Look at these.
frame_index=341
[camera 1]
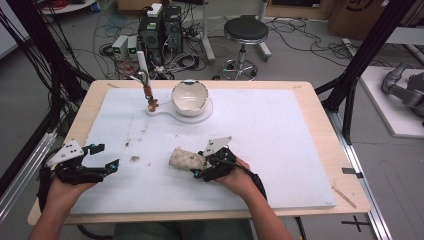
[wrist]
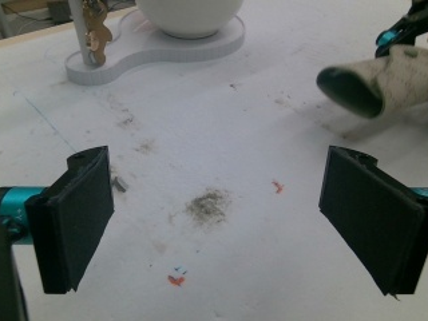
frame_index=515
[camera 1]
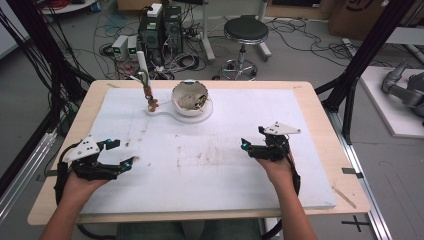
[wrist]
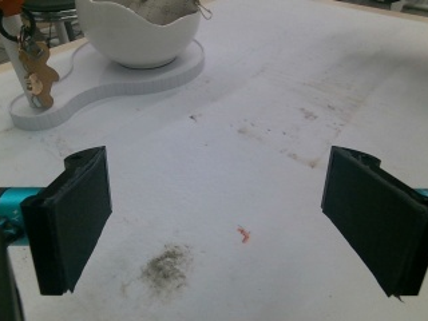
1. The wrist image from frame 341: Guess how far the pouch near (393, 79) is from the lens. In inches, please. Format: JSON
{"result_in": 9.3}
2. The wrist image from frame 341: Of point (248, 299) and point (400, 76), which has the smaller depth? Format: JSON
{"result": "point (248, 299)"}
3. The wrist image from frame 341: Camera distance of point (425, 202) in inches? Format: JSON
{"result_in": 2.8}
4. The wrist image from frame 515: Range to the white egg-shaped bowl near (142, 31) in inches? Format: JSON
{"result_in": 11.1}
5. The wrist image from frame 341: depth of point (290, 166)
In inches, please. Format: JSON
{"result_in": 9.2}
